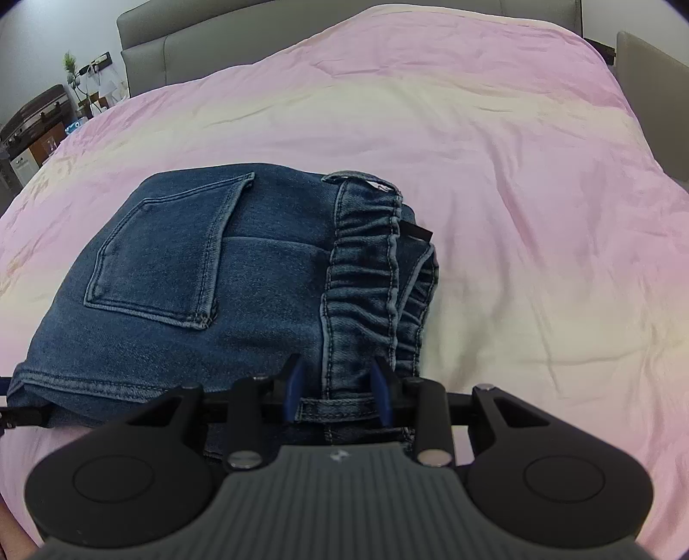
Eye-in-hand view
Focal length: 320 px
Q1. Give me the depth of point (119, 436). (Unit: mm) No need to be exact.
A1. 54 mm

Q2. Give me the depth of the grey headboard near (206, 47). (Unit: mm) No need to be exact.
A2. 858 mm

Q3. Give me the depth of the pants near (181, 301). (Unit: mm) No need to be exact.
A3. 160 mm

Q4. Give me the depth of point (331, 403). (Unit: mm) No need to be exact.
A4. 126 mm

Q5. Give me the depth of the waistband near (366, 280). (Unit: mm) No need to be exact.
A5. 154 mm

